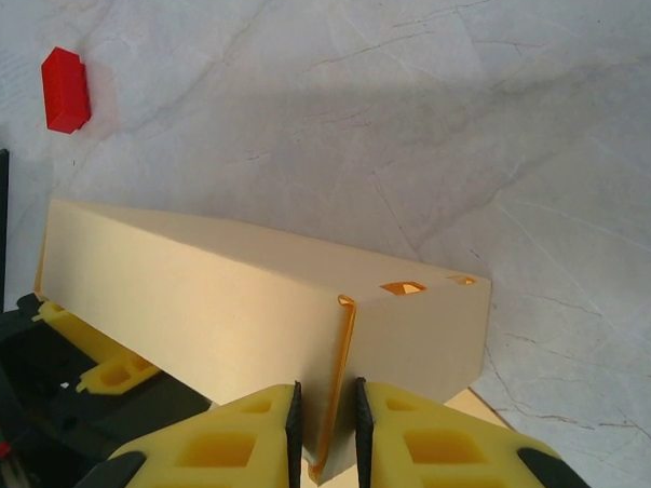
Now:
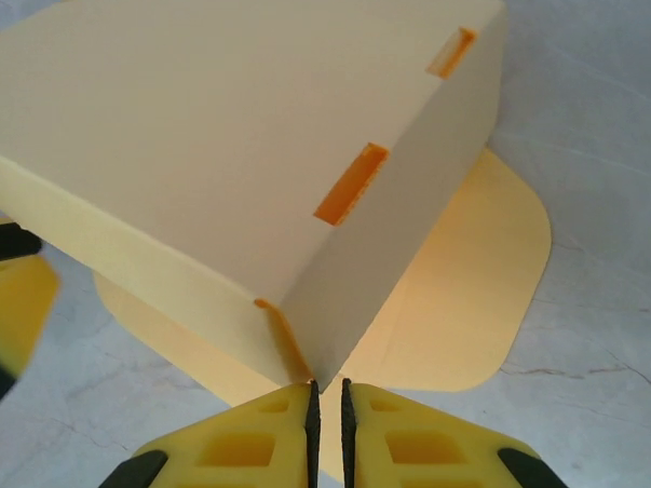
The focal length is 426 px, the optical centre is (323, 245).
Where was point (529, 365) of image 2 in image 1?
[545, 410]
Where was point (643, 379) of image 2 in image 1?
[648, 438]
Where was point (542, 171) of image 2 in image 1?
[572, 242]
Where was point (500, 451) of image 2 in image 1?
on the gripper
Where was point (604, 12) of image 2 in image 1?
[638, 112]
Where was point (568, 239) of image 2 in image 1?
[590, 304]
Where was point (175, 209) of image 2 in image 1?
[267, 259]
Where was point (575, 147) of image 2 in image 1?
[603, 225]
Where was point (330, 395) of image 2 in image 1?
hidden
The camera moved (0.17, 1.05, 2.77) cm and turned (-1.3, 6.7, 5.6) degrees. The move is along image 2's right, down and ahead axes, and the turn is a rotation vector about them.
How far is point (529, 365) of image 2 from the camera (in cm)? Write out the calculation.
Same point in image 1: (545, 410)
Lens distortion: small
Without the rotation = (545, 410) rotated by (1.3, -6.7, -5.6) degrees = (497, 372)
Shift in x = 497 − 529 = -32 px
Pixels from centre = 497 − 323 = 174 px
Depth = (focal length × move right − pixels from centre × move ahead) ÷ shift = (426 × 0.17 − 174 × 2.77) ÷ (-32) = (72.42 − 481.98) ÷ (-32) = -409.56 ÷ (-32) = 12.8 cm
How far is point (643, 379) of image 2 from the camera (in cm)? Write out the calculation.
Same point in image 1: (648, 438)
Lens distortion: small
Without the rotation = (648, 438) rotated by (1.3, -6.7, -5.6) degrees = (588, 385)
Shift in x = 588 − 643 = -55 px
Pixels from centre = 588 − 323 = 265 px
Depth = (focal length × move right − pixels from centre × move ahead) ÷ shift = (426 × 0.17 − 265 × 2.77) ÷ (-55) = (72.42 − 734.05) ÷ (-55) = -661.63 ÷ (-55) = 12.0 cm
